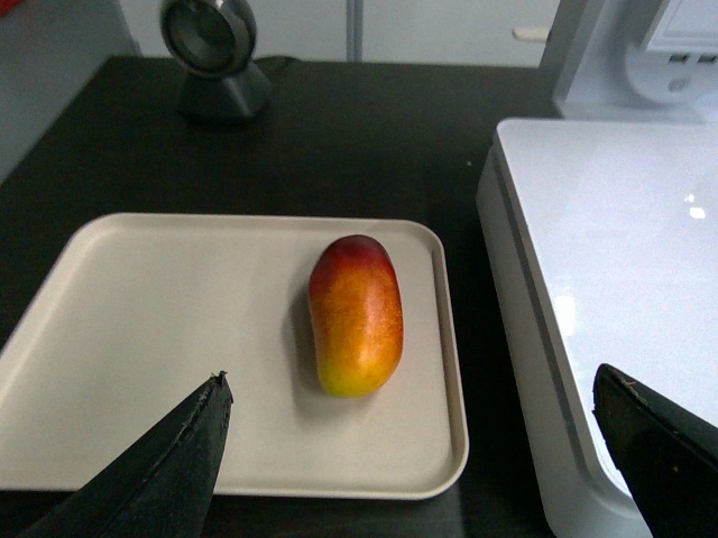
Along the camera's viewing axis, the dark red mango seen at column 355, row 315 is twenty-seven centimetres out.
The dark red mango seen at column 355, row 315 has a width of six centimetres.
A ruler laid along the dark red mango seen at column 355, row 315 would read about eleven centimetres.
The z-distance from the camera to the round scanner seen at column 217, row 52 is forty-five centimetres.
Measured from the camera, the beige tray seen at column 167, row 326 is thirty-two centimetres away.
A string stretched from the round scanner seen at column 217, row 52 to the dark red mango seen at column 355, row 315 would measure thirty-four centimetres.
